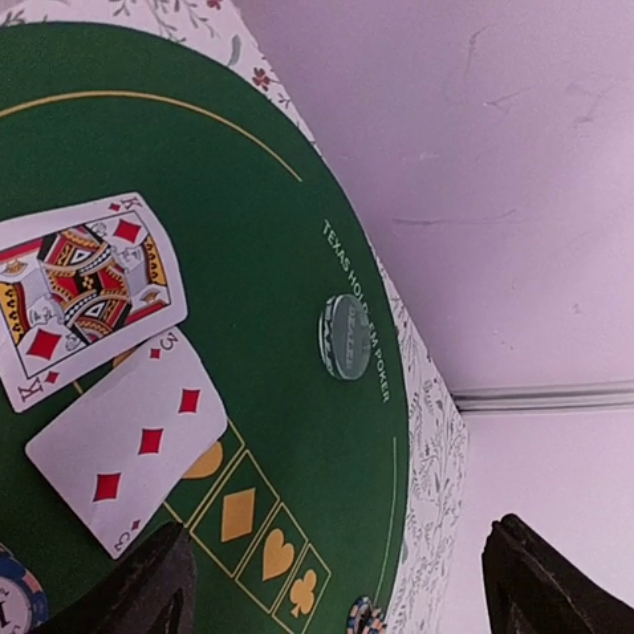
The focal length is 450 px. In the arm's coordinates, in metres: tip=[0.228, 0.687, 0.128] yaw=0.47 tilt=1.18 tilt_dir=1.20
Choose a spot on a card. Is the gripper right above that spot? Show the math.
Card: pixel (76, 283)
Going straight down, the gripper lands at: (99, 493)
Offset right in the image ~ -0.017 m
Offset up in the image ~ 0.074 m
Image right, in the arm's axes = (cos(yaw), sin(yaw)) = (cos(0.47), sin(0.47)) = (0.892, 0.453)
Image up, in the arm's axes = (-sin(yaw), cos(yaw)) = (-0.453, 0.892)
Move = offset right * image right + offset up * image up = -0.017 * (0.892, 0.453) + 0.074 * (-0.453, 0.892) = (-0.049, 0.058) m
Goal = tip + move = (0.228, 0.687) + (-0.049, 0.058) = (0.179, 0.745) m
Length of the move = sqrt((-0.049)**2 + 0.058**2) = 0.076 m
Lined up (within 0.02 m)? 0.076 >= 0.02, so no
